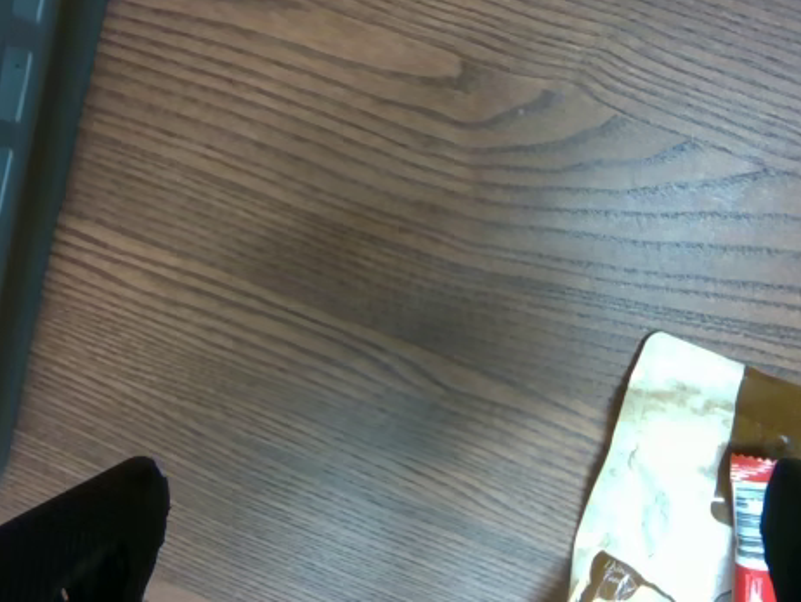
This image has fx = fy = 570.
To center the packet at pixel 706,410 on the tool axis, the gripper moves 10.7 cm to the right and 8.0 cm down.
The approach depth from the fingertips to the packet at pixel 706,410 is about 12.4 cm.
